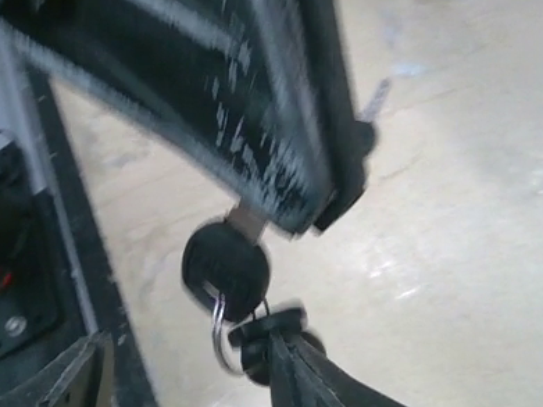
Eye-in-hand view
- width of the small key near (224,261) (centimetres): 2.2
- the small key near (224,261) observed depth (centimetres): 13.9
